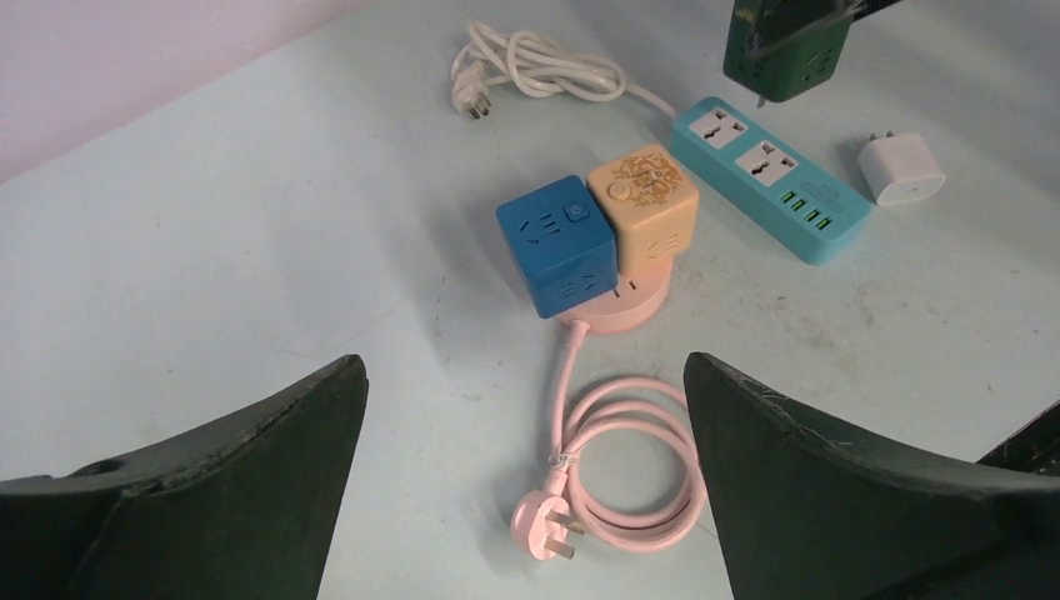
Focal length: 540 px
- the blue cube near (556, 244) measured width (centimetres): 6
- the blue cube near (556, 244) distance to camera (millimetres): 323
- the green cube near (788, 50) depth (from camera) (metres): 0.32
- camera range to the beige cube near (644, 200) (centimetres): 33
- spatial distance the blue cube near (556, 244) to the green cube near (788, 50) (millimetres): 184
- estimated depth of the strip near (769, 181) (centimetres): 39
